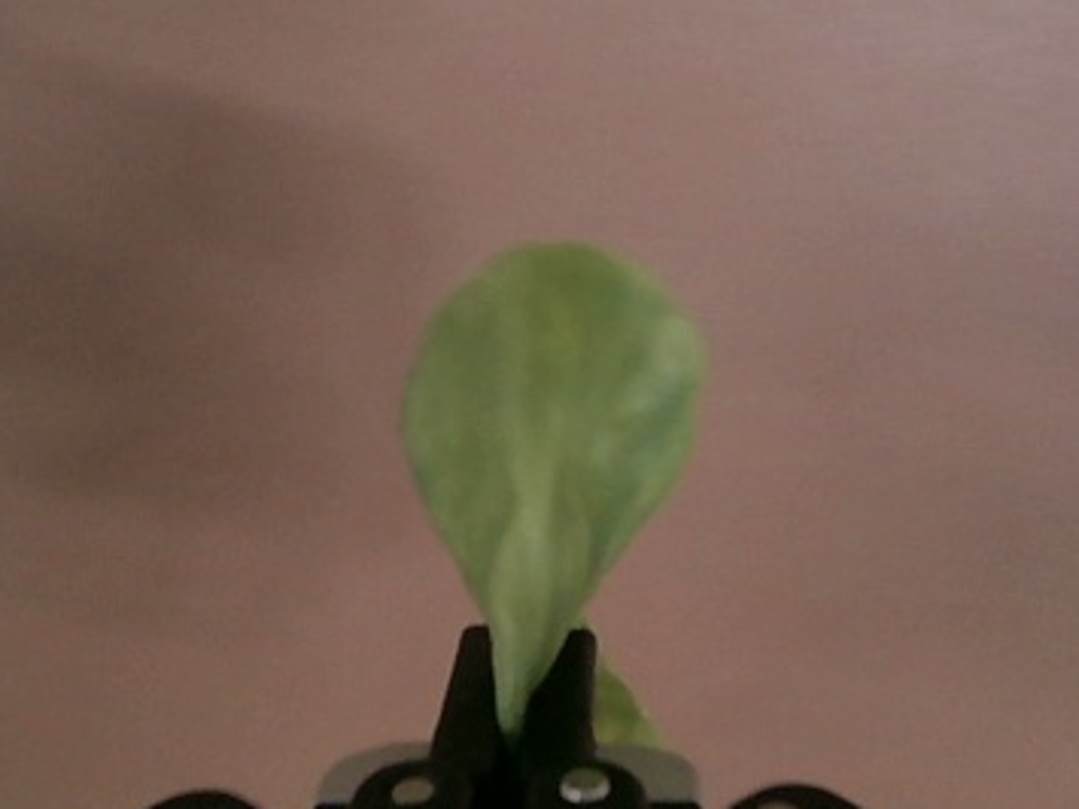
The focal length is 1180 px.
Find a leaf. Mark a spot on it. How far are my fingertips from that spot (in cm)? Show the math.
Where the fingertips would meet: pixel (529, 685), depth ≈ 16.4 cm
Leaf: pixel (554, 381), depth ≈ 15.7 cm
Ahead = object depth - fingertip depth = 15.7 - 16.4 = -0.7 cm
Right of the fingertips ≈ 0.4 cm
Down from the fingertips ≈ -4.3 cm
Distance = √(ahead² + right² + down²) = √((-0.7)² + 0.4² + (-4.3)²) = 4.4 cm
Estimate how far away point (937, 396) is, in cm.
33.9
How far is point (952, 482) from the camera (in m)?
0.347
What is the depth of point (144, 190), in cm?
30.0
